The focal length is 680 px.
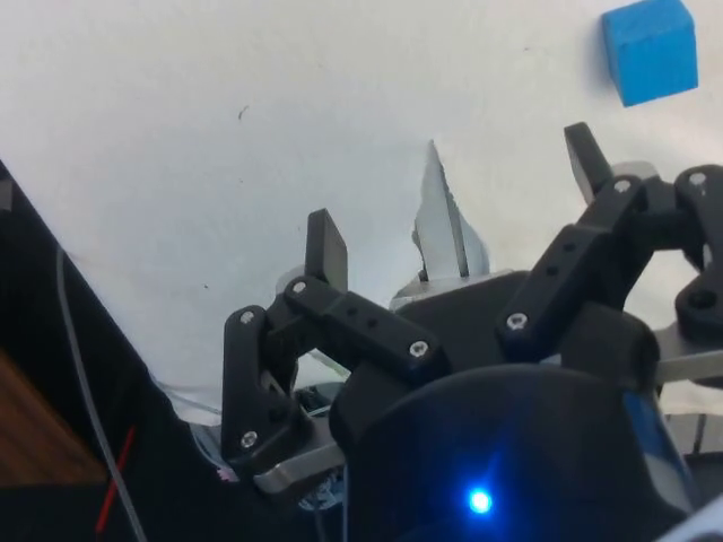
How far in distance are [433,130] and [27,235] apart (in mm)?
966

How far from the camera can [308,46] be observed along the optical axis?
51.6 cm

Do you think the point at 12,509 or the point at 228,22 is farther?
the point at 12,509

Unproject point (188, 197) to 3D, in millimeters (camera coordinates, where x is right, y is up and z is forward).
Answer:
(-160, 78, 626)

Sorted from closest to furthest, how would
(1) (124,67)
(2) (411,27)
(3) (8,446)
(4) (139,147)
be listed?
(2) (411,27) → (1) (124,67) → (4) (139,147) → (3) (8,446)

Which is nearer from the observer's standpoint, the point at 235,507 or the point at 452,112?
the point at 452,112

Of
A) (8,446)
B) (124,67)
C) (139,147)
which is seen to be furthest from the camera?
(8,446)

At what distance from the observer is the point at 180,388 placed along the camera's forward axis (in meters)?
0.828

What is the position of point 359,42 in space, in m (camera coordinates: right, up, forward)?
(-0.003, 0.178, 0.511)

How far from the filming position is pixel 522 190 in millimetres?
590

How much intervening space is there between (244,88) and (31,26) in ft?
0.536

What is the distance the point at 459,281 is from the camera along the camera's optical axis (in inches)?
26.19

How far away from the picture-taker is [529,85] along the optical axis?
524 mm

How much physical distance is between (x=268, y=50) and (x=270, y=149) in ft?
0.290

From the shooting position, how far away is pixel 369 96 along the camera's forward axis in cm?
54.0

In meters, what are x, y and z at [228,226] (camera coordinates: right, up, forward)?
(-0.127, 0.053, 0.645)

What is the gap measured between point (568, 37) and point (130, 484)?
0.909 m

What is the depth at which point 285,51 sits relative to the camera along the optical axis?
0.520 meters

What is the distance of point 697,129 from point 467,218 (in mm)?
190

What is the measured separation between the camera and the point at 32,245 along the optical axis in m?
1.261

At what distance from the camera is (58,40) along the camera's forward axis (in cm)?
52.9
